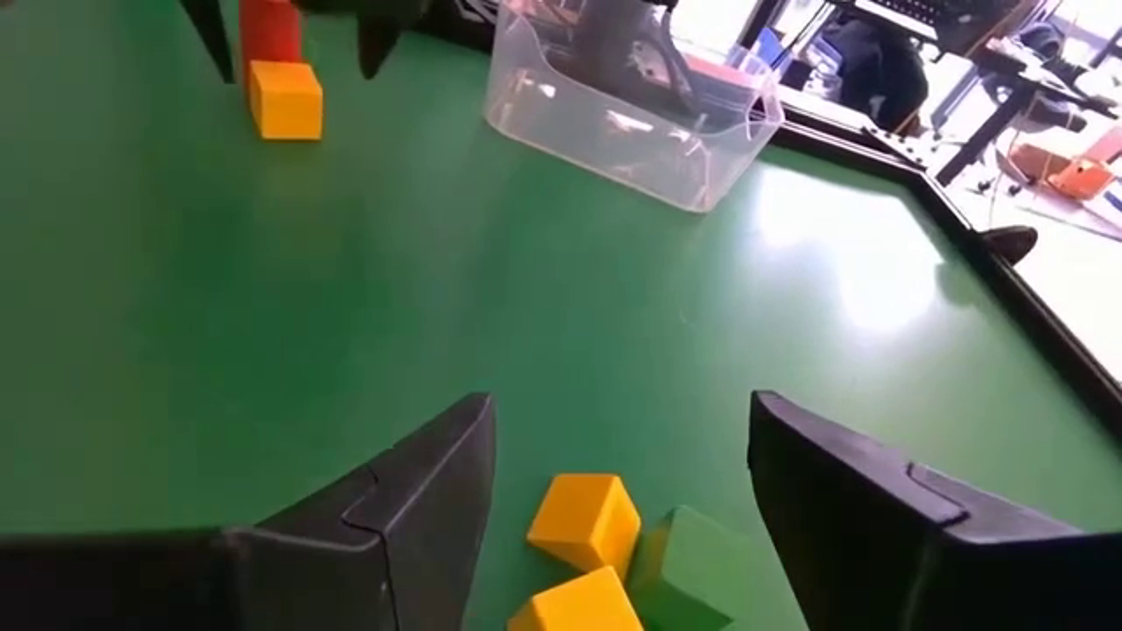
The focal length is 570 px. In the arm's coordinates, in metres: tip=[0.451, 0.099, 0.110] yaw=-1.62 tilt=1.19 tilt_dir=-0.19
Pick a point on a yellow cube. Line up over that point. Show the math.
Yellow cube: at (586, 605)
Going straight down, the gripper lands at: (491, 616)
Offset right in the picture ≈ 0.022 m
Offset up in the picture ≈ -0.005 m
Picture right, in the arm's axes = (cos(yaw), sin(yaw)) = (cos(-1.62), sin(-1.62)) = (-0.049, -0.999)
Picture up, in the arm's axes = (-sin(yaw), cos(yaw)) = (0.999, -0.049)
Move = offset right × picture right + offset up × picture up = 0.022 × (-0.049, -0.999) + (-0.005) × (0.999, -0.049) = (-0.006, -0.022) m
New position = tip + move = (0.451, 0.099) + (-0.006, -0.022) = (0.445, 0.077) m
Length of the move = √((-0.006)² + (-0.022)²) = 0.023 m
Lined up before moving (within 0.02 m)? 0.023 ≥ 0.02, so no
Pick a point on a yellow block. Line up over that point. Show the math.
Yellow block: at (586, 524)
Going straight down, the gripper lands at: (491, 616)
Offset right in the picture ≈ 0.027 m
Offset up in the picture ≈ 0.026 m
Picture right, in the arm's axes = (cos(yaw), sin(yaw)) = (cos(-1.62), sin(-1.62)) = (-0.049, -0.999)
Picture up, in the arm's axes = (-sin(yaw), cos(yaw)) = (0.999, -0.049)
Move = offset right × picture right + offset up × picture up = 0.027 × (-0.049, -0.999) + 0.026 × (0.999, -0.049) = (0.025, -0.028) m
New position = tip + move = (0.451, 0.099) + (0.025, -0.028) = (0.476, 0.071) m
Length of the move = √(0.025² + (-0.028)²) = 0.038 m
Lined up before moving (within 0.02 m)? 0.038 ≥ 0.02, so no
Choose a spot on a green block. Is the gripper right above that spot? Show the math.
Green block: at (691, 579)
Going straight down, the gripper lands at: (491, 616)
Offset right in the picture ≈ 0.058 m
Offset up in the picture ≈ 0.007 m
Picture right, in the arm's axes = (cos(yaw), sin(yaw)) = (cos(-1.62), sin(-1.62)) = (-0.049, -0.999)
Picture up, in the arm's axes = (-sin(yaw), cos(yaw)) = (0.999, -0.049)
Move = offset right × picture right + offset up × picture up = 0.058 × (-0.049, -0.999) + 0.007 × (0.999, -0.049) = (0.004, -0.058) m
New position = tip + move = (0.451, 0.099) + (0.004, -0.058) = (0.455, 0.041) m
Length of the move = √(0.004² + (-0.058)²) = 0.058 m
Lined up (within 0.02 m)? 0.058 ≥ 0.02, so no
